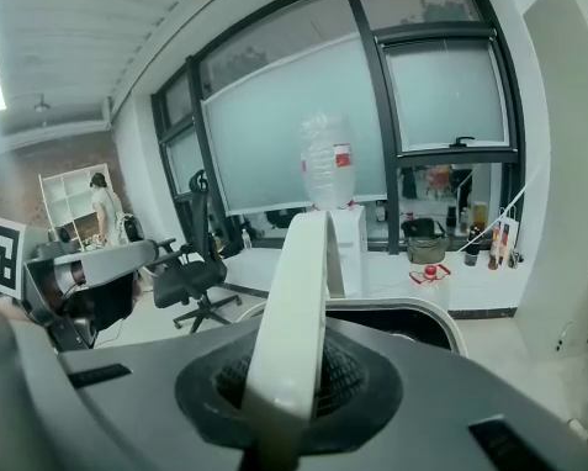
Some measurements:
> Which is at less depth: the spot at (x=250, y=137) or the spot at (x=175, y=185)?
The spot at (x=250, y=137)
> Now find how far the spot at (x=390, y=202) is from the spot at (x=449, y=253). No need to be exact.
2 feet
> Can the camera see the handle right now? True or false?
True
